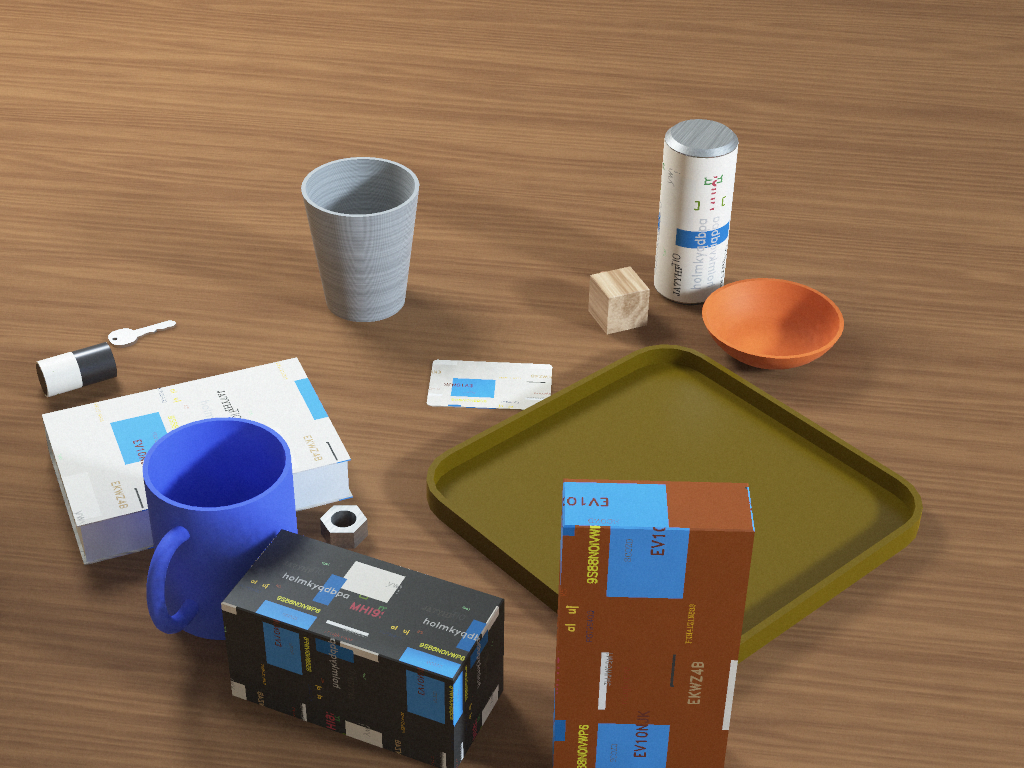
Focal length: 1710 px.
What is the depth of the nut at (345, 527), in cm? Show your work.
Physical size ~ 2.9 cm
Edge pixels: (321, 527), (367, 527)
Apparent size = 367 - 321 = 46 px
Depth = focal length * physical size / apparent size = 1710 * 2.9 / 46 = 107.8 cm
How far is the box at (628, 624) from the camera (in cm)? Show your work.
Physical size ~ 9.2 cm
Edge pixels: (557, 621), (741, 629)
Apparent size = sqrt((741 - 557)**2 + (629 - 621)**2) = 184 px
Depth = focal length * physical size / apparent size = 1710 * 9.2 / 184 = 85.5 cm
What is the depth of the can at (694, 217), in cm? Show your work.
Physical size ~ 13.9 cm
Edge pixels: (688, 304), (702, 119)
Apparent size = sqrt((702 - 688)**2 + (304 - 119)**2) = 186 px
Depth = focal length * physical size / apparent size = 1710 * 13.9 / 186 = 127.8 cm
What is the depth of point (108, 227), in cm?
137.1
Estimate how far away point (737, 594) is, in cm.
83.5
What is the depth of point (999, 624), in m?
1.025
